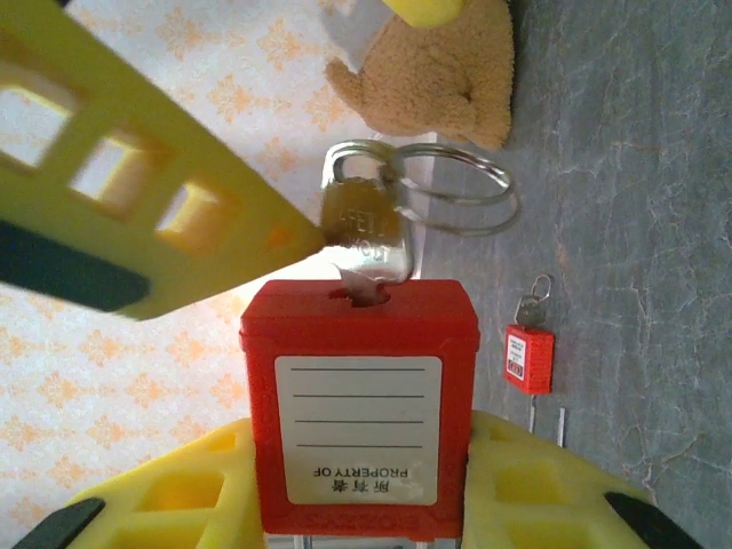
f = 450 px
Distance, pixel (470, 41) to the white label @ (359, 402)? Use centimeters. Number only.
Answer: 38.4
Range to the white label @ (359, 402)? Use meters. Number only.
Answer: 0.073
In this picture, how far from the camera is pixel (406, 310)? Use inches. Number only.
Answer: 2.9
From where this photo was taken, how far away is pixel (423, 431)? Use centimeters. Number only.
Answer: 7.4
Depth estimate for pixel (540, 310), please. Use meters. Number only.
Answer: 0.347
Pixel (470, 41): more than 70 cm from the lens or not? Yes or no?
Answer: No.
